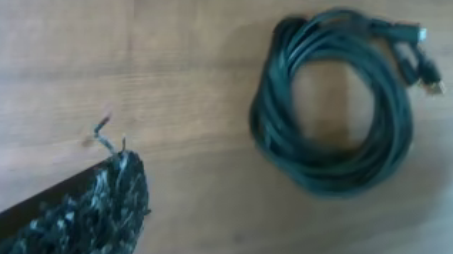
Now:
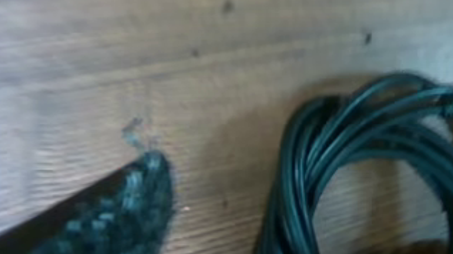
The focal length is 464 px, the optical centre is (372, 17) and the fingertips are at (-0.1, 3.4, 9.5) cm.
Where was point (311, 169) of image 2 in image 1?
[289, 55]
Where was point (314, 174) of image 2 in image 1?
[290, 59]
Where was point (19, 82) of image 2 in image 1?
out of view
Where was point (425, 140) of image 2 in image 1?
[361, 49]
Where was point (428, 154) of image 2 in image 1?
[363, 58]
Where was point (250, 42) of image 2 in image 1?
out of view
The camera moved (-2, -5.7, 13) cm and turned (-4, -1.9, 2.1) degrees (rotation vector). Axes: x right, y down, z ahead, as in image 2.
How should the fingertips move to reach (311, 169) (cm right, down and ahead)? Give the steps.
Same point in image 1: (289, 55)
Lens distortion: small
Corrected for the turn = (289, 55) rotated by (4, 1.9, -2.1) degrees = (306, 25)
Parallax in y = 25 − 169 = -144 px
Pixels from centre = 25 − 17 = 8 px
Depth = (focal length × move down − pixels from centre × move ahead) / parallax = (464 × (-5.7) − 8 × 13) / (-144) = (-2644.8 − 104) / (-144) = -2748.8 / (-144) = 19.1 cm
Right of the camera = (x − centre x) × depth / focal length = (311 − 372) × 19.1 / 464 = -2.5 cm
Down from the camera = (y − centre y) × depth / focal length = (169 − 17) × 19.1 / 464 = 6.3 cm
From the fingertips = (right, down, depth) − fingertips = (-2.5, 6.3, 19.1) − (-0.1, 3.4, 9.5) = (-2.4, 2.9, 9.6) cm
Between the fingers? no
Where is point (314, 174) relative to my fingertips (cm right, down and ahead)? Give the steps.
Same point in image 1: (290, 59)
Lens distortion: small
Corrected for the turn = (290, 59) rotated by (4, 1.9, -2.1) degrees = (307, 29)
Parallax in y = 29 − 174 = -145 px
Pixels from centre = 29 − 17 = 12 px
Depth = (focal length × move down − pixels from centre × move ahead) / parallax = (464 × (-5.7) − 12 × 13) / (-145) = (-2644.8 − 156) / (-145) = -2800.8 / (-145) = 19.3 cm
Right of the camera = (x − centre x) × depth / focal length = (314 − 372) × 19.3 / 464 = -2.4 cm
Down from the camera = (y − centre y) × depth / focal length = (174 − 17) × 19.3 / 464 = 6.5 cm
From the fingertips = (right, down, depth) − fingertips = (-2.4, 6.5, 19.3) − (-0.1, 3.4, 9.5) = (-2.3, 3.1, 9.8) cm
Between the fingers? no
